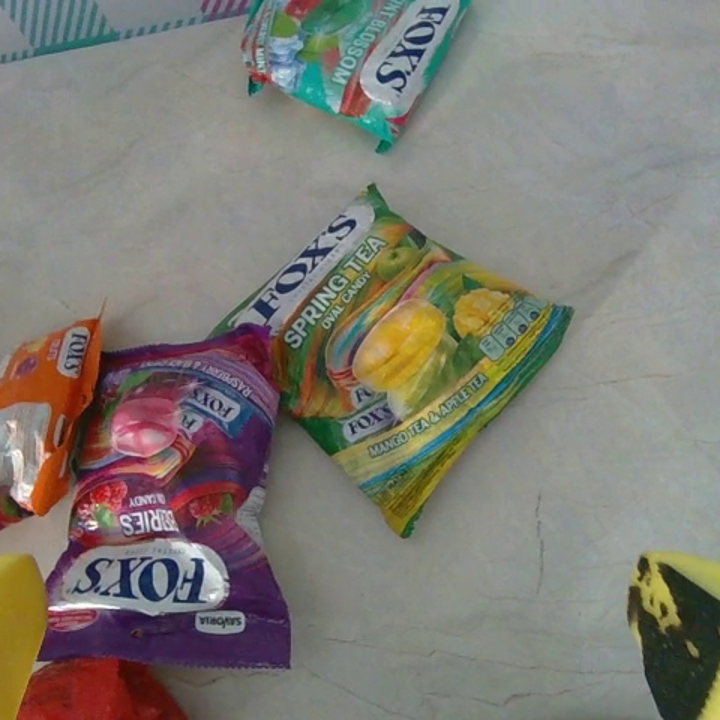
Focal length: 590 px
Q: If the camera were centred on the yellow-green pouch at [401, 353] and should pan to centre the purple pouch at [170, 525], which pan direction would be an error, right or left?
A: right
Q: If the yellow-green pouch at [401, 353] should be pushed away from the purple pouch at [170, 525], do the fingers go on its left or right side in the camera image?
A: left
